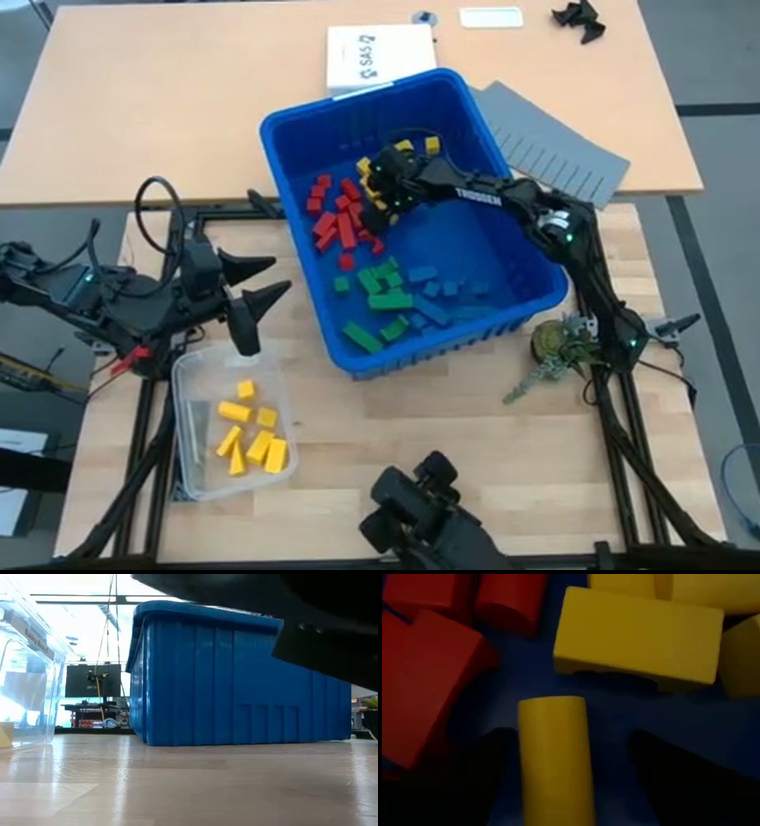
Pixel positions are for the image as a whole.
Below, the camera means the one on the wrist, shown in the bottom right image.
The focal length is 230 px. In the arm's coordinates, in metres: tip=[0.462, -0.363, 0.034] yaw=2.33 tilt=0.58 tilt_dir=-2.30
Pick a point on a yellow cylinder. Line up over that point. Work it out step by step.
Yellow cylinder: at (555, 758)
Spot straight below the gripper: (570, 739)
Error right in the image ~ -0.007 m
Error up in the image ~ -0.007 m
Image right, in the arm's axes = (cos(yaw), sin(yaw)) = (cos(2.33), sin(2.33)) = (-0.688, 0.725)
Image up, in the arm's axes = (-sin(yaw), cos(yaw)) = (-0.725, -0.688)
Move = error right * image right + error up * image up = -0.007 * (-0.688, 0.725) + (-0.007) * (-0.725, -0.688) = (0.010, 0.000) m
Target = tip + move = (0.462, -0.363) + (0.010, 0.000) = (0.472, -0.363) m
Length of the move = sqrt(0.010**2 + 0.000**2) = 0.010 m
Lined up to begin with (within 0.02 m)? 0.010 < 0.02, so yes
